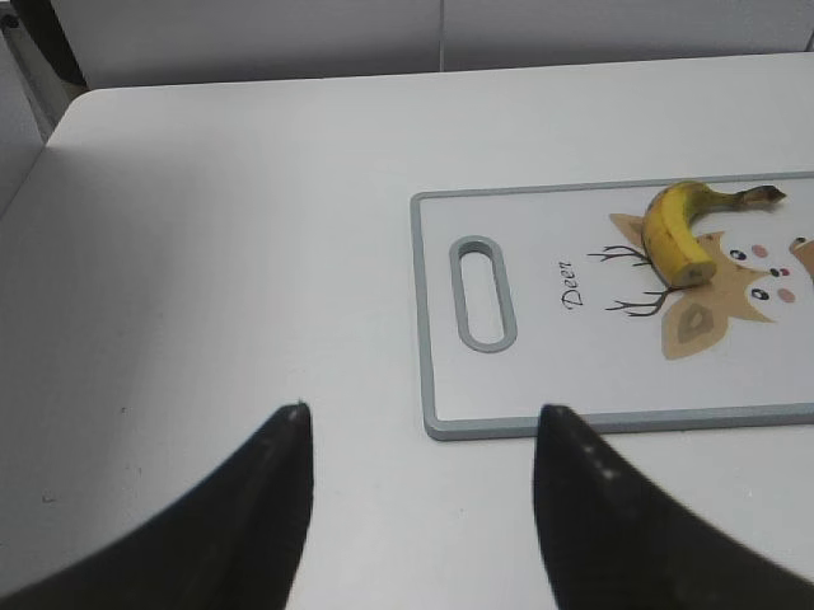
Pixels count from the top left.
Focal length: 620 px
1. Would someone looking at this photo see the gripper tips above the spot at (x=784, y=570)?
Yes.
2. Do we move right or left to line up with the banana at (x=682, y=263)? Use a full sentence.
To center on the banana at (x=682, y=263), the arm must translate right.
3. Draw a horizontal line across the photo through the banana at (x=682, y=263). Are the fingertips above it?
No.
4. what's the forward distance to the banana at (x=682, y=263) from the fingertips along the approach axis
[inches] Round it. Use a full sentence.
The remaining forward travel before the fingers are even with the banana at (x=682, y=263) is 12 in.
